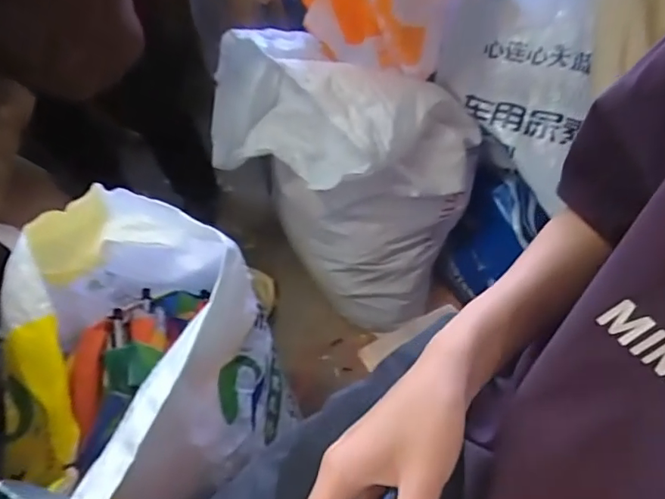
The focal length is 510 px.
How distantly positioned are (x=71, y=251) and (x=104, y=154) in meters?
0.86

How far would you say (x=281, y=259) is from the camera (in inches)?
55.19

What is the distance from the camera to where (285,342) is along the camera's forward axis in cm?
127.9

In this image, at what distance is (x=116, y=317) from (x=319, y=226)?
491 mm

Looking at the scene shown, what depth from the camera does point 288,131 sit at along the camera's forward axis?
111.2 cm

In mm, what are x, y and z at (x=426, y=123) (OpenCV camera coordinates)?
(191, -259, 1024)

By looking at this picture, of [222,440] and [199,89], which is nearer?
[222,440]

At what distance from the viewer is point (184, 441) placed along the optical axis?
0.57 metres

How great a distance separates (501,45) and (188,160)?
88.8 cm

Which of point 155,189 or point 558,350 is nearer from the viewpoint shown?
point 558,350

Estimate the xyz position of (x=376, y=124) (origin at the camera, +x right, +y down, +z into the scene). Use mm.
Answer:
(83, -238, 953)

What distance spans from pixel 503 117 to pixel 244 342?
0.71m

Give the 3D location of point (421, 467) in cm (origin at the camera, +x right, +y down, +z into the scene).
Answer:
(4.5, 11.0, 26.4)

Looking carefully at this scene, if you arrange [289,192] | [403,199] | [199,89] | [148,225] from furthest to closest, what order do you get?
[199,89] → [289,192] → [403,199] → [148,225]

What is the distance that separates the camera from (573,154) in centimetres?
34.3

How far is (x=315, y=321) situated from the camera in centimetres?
130.8

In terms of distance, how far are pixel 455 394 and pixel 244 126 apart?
1.07 m

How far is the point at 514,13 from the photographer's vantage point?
1.01 meters

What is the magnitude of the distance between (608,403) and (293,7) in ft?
3.67

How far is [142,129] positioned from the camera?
4.355 ft

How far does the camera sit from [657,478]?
26.1cm

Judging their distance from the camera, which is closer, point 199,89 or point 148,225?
point 148,225

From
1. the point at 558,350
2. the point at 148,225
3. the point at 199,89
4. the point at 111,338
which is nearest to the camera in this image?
the point at 558,350
